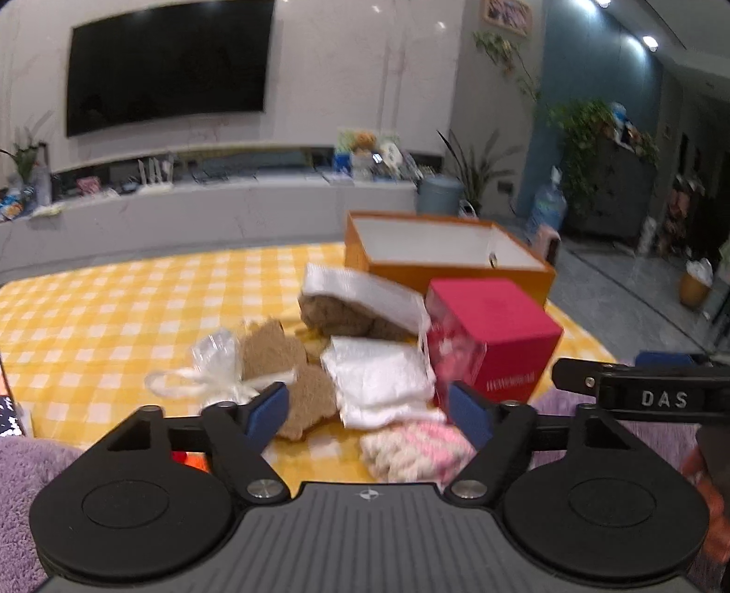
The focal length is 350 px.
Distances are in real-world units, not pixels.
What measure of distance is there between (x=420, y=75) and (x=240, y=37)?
3.620 ft

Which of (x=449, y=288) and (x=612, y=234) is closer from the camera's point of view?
(x=449, y=288)

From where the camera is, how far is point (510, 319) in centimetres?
30.8

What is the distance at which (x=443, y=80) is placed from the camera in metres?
1.873

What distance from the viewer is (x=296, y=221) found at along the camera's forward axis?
6.030 feet

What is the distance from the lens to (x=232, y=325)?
46.2cm

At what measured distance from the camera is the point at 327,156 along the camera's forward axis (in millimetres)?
1959

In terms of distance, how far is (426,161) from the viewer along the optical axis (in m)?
2.136

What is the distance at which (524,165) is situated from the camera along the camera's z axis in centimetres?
233.9

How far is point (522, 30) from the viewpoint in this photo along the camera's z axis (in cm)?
175.9

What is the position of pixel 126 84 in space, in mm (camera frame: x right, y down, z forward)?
(-1274, -1142, 1250)

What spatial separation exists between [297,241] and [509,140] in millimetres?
1704

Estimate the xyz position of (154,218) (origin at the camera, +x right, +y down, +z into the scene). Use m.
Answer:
(-1.124, -0.426, 1.565)

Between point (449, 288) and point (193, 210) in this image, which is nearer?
point (449, 288)

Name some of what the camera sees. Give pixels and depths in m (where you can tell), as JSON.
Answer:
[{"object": "yellow checked tablecloth", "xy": [111, 311], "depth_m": 0.448}, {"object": "red box", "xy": [493, 334], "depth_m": 0.284}, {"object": "white folded cloth", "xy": [379, 380], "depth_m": 0.312}, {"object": "open orange box", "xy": [442, 269], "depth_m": 0.415}, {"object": "clear bag", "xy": [213, 362]}, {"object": "white wrap", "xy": [360, 298], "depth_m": 0.333}]

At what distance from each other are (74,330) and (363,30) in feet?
6.735

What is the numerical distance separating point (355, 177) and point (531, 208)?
1552 millimetres

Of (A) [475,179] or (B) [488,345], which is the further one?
(A) [475,179]
